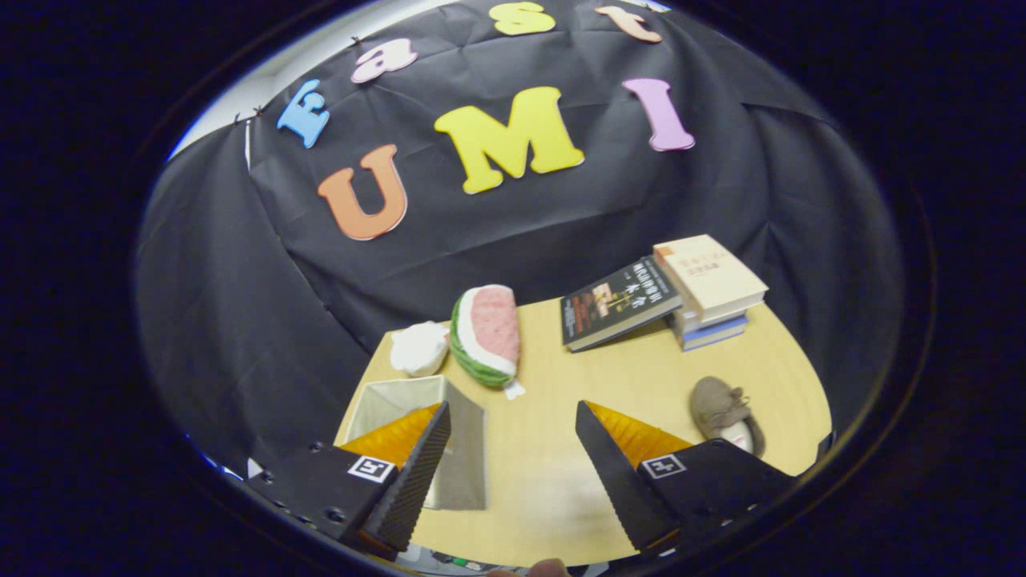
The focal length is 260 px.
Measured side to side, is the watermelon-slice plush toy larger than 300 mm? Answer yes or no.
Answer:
no
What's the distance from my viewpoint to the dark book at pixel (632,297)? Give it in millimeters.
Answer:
514
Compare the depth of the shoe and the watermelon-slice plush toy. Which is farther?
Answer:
watermelon-slice plush toy
